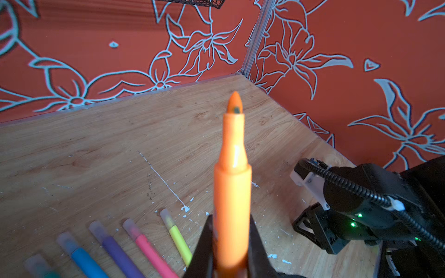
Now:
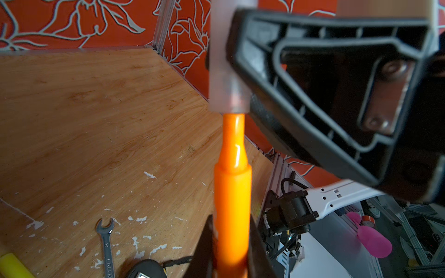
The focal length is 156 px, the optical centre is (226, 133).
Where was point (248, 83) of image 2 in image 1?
moved
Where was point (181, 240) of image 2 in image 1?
[290, 255]
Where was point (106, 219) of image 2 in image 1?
hidden
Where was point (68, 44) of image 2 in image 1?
[191, 79]
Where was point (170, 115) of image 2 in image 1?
[263, 130]
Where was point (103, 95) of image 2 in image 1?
[213, 114]
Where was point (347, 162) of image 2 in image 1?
moved
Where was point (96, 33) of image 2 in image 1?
[207, 68]
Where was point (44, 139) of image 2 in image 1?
[184, 146]
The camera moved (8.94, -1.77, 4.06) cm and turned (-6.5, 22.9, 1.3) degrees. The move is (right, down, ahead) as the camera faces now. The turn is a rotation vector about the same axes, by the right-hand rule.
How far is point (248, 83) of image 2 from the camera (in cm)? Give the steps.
In image 1: it moved, so can't triangulate
Depth by eye: about 5.1 cm
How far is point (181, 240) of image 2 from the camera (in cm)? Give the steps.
In image 1: (290, 255)
Lens distortion: small, but non-square pixels can throw off triangulation
Depth by eye: about 32.6 cm
